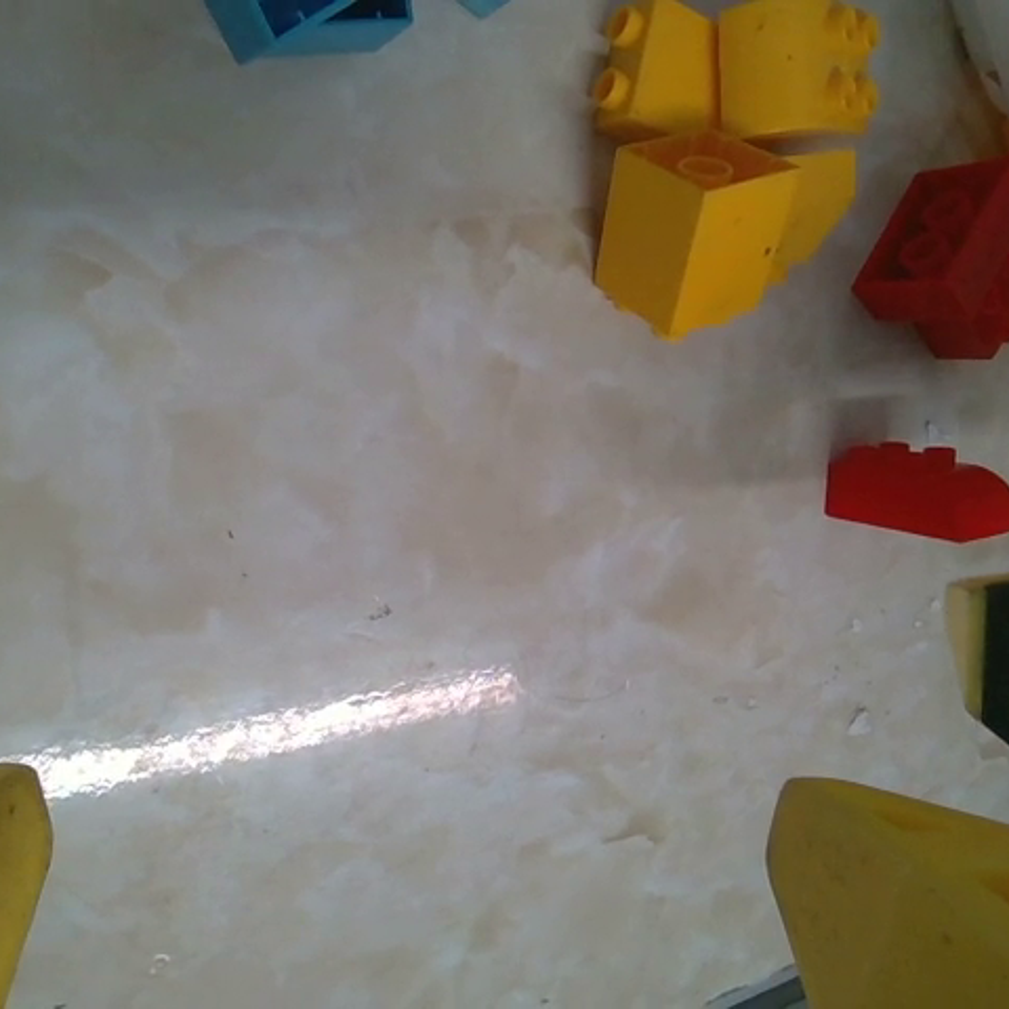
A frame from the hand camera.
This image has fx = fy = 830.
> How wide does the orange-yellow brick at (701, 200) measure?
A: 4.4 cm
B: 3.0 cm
A
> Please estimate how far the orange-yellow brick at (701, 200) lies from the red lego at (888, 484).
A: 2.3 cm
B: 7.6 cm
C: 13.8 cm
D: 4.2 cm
C
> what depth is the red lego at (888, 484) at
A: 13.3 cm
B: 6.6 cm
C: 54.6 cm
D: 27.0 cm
D
